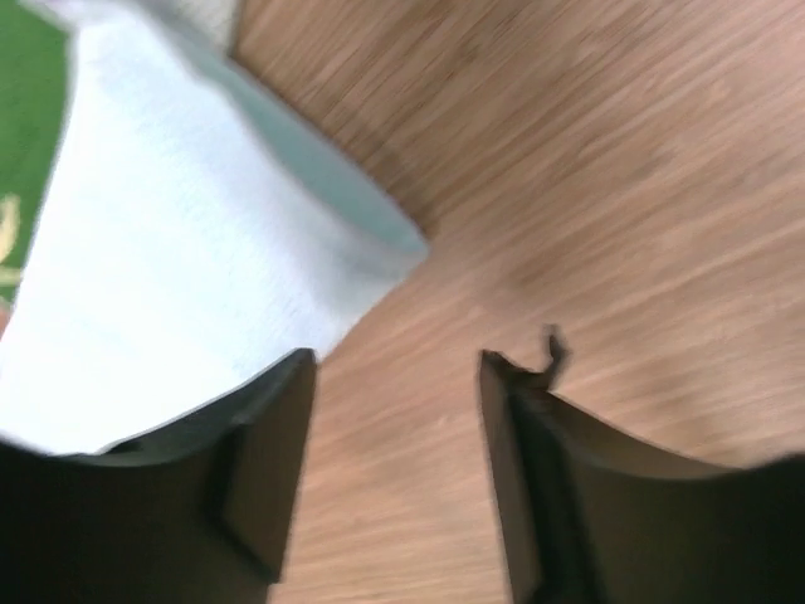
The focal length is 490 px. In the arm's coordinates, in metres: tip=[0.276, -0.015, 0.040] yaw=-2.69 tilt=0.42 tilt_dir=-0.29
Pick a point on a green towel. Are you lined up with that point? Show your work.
Green towel: pixel (32, 55)
Where the gripper would land: (424, 306)
Error right in the picture ≈ -0.134 m
Error up in the picture ≈ 0.075 m
Picture right, in the arm's axes = (cos(yaw), sin(yaw)) = (cos(-2.69), sin(-2.69)) = (-0.900, -0.436)
Picture up, in the arm's axes = (-sin(yaw), cos(yaw)) = (0.436, -0.900)
Move = error right · picture right + error up · picture up = -0.134 · (-0.900, -0.436) + 0.075 · (0.436, -0.900) = (0.153, -0.009) m
New position = tip + move = (0.276, -0.015) + (0.153, -0.009) = (0.429, -0.024) m
Length of the move = √(0.153² + (-0.009)²) = 0.153 m
Lined up (within 0.02 m)? 0.153 ≥ 0.02, so no
